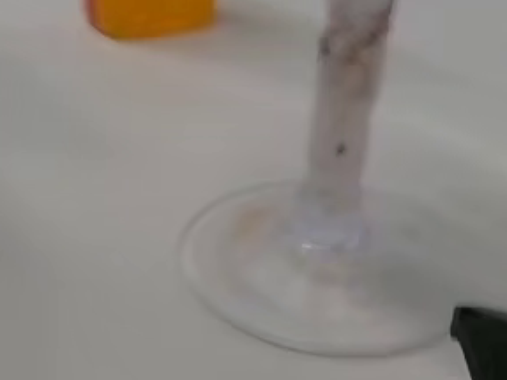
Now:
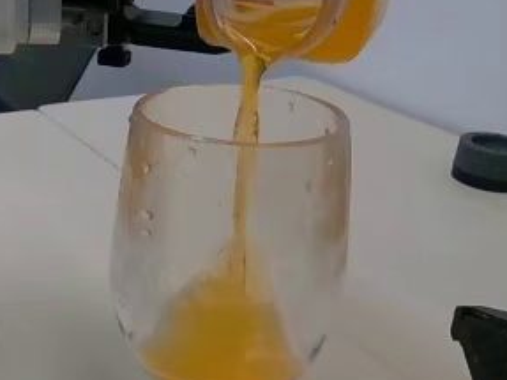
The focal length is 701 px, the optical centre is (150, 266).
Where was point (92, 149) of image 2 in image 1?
out of view
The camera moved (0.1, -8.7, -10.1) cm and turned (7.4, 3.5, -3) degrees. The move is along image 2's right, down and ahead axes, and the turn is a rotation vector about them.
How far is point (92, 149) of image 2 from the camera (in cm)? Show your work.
Match in image 1: out of view, so can't triangulate
Estimated depth ≈ 65.2 cm
